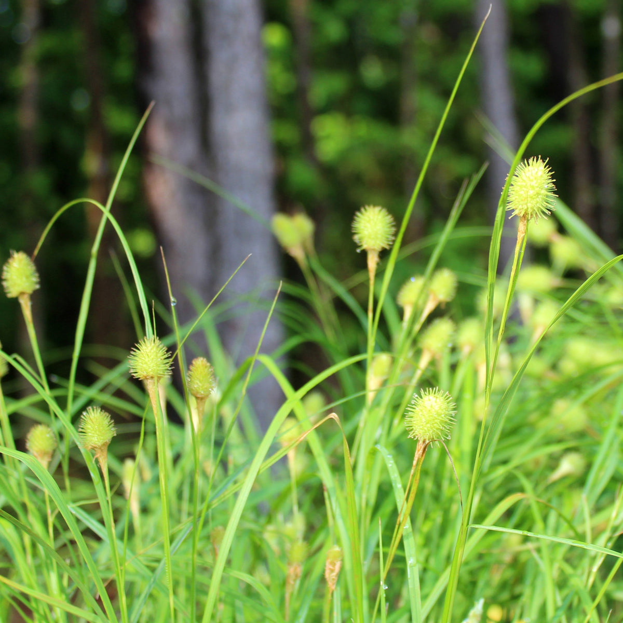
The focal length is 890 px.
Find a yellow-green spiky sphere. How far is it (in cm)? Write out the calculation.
Location: (531, 190)
Endpoints: (527, 219), (536, 158)
Apparent span = sqrt((536 - 527)**2 + (219 - 158)**2) = 62 px
Real span ~ 2.2 cm
Distance from the camera = focal length * real span / apparent span = 890 * 2.2 / 62 = 31.6 cm
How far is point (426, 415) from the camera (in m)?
0.324
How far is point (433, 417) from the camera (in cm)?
32.3
